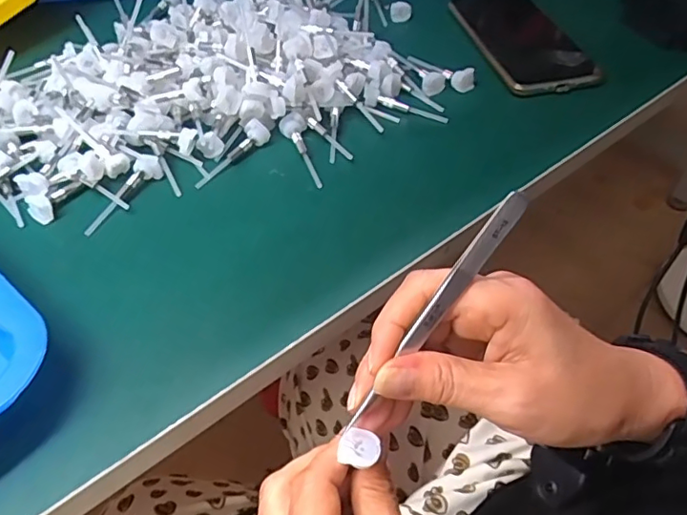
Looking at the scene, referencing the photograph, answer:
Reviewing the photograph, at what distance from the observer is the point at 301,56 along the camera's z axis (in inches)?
16.25

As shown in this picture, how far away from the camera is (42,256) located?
342 mm

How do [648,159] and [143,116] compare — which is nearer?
[143,116]

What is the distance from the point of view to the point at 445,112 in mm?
424

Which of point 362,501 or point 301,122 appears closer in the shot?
point 362,501

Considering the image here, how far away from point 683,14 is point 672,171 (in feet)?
3.138

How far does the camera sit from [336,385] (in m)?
0.570

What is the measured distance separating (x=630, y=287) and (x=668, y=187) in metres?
0.275

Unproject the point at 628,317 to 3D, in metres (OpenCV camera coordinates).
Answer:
(0.647, 0.135, 1.268)

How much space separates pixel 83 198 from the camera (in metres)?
0.373

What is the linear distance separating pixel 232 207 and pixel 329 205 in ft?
0.213

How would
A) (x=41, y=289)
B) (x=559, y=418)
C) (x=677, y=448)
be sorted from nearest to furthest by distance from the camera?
(x=559, y=418)
(x=677, y=448)
(x=41, y=289)

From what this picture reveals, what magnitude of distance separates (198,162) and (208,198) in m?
0.032

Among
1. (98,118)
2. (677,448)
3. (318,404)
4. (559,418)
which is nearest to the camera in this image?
(559,418)

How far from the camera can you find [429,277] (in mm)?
240

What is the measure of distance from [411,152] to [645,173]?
1079 mm

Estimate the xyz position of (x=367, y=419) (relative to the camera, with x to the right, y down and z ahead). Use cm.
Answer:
(1.1, 7.5, 25.9)

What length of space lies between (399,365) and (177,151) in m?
0.241

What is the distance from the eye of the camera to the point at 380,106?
428mm

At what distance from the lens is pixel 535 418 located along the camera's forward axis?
22.8cm

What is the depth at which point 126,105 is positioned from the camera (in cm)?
40.3

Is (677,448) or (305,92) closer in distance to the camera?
(677,448)

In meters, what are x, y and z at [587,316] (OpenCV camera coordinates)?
(0.551, 0.133, 1.262)
